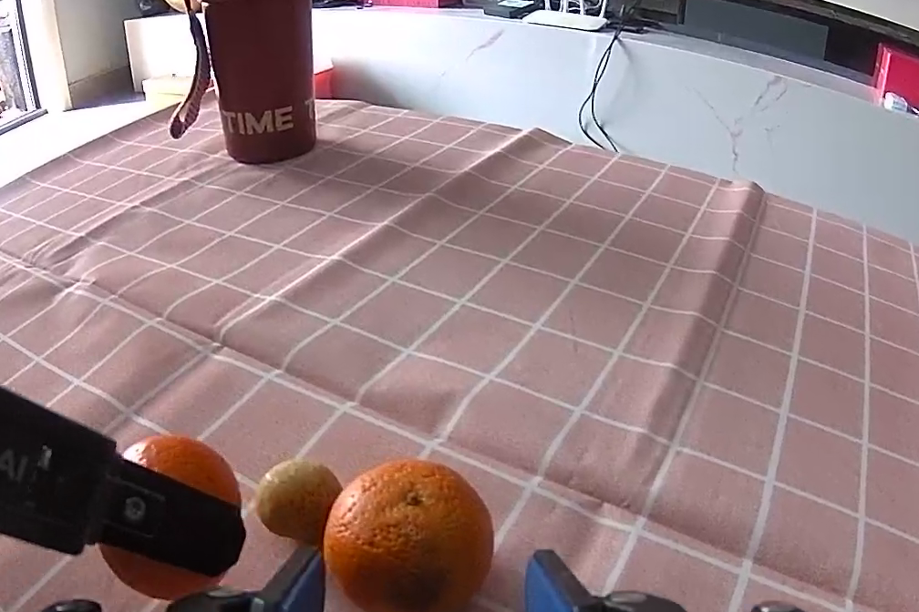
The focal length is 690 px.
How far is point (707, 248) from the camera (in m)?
0.360
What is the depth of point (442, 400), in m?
0.261
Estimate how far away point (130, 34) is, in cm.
210.2
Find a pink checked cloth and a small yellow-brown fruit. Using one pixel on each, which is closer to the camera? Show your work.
Pink checked cloth: at (734, 398), depth ≈ 26.3 cm
Small yellow-brown fruit: at (298, 493), depth ≈ 20.0 cm
Comparison: 20.0 < 26.3
Answer: small yellow-brown fruit
